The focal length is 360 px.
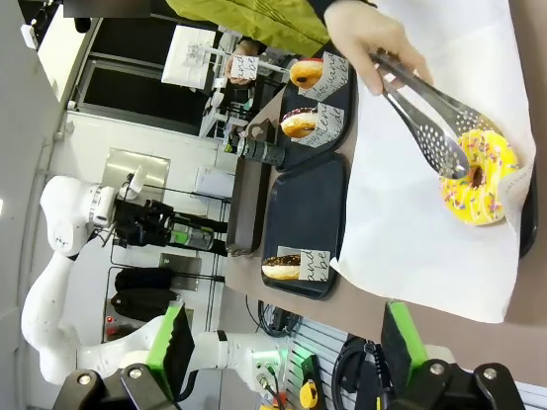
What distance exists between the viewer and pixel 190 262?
386.2cm

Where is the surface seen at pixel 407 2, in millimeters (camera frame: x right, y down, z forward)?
(176, -269, 404)

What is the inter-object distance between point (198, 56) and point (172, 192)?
68.90 inches

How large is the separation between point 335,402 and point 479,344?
1.480 ft

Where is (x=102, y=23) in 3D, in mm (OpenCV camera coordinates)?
(-2163, -2327, 3829)

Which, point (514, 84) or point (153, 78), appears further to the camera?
point (153, 78)

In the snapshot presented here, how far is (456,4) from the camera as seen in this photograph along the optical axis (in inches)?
12.93

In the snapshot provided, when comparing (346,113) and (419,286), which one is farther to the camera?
(346,113)

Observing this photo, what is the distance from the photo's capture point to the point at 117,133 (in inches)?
151.89

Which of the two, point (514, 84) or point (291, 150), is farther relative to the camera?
point (291, 150)

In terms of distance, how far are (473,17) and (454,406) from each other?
1.238 ft

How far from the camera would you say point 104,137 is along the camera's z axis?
3.800 meters

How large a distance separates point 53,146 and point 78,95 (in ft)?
2.337

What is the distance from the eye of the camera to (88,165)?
371.4 centimetres

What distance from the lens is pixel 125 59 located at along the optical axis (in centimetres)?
394.8

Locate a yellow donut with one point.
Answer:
(480,177)

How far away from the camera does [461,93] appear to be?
13.06 inches

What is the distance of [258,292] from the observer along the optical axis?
31.73 inches
